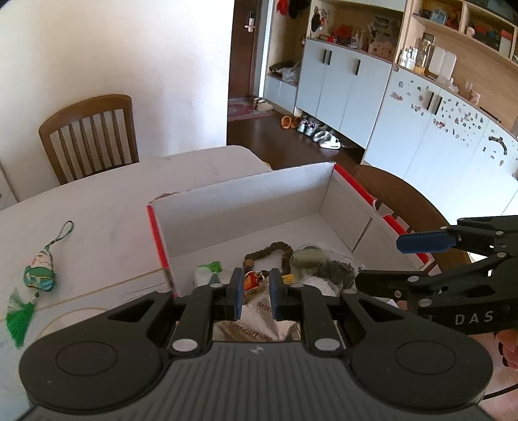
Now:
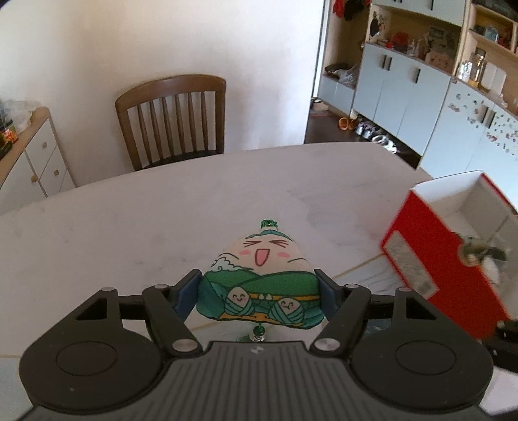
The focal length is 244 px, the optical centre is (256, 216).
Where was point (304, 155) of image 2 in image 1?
[141, 171]
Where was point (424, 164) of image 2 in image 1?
[368, 157]
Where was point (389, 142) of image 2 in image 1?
[332, 138]
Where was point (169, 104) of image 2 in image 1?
[86, 125]
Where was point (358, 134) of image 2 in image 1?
[301, 132]
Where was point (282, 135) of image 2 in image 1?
[201, 139]
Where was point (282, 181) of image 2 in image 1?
[108, 199]
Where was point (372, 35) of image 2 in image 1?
[314, 30]
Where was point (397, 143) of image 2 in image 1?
[340, 138]
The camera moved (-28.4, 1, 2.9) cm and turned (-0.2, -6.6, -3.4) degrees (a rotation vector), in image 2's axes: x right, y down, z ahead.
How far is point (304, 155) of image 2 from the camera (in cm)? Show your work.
Same point in image 1: (141, 171)
Lens distortion: too large to triangulate
Depth by eye ≈ 48.1 cm
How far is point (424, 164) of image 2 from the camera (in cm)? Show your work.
Same point in image 1: (368, 157)
Lens distortion: too large to triangulate
Depth by eye ≈ 175.9 cm
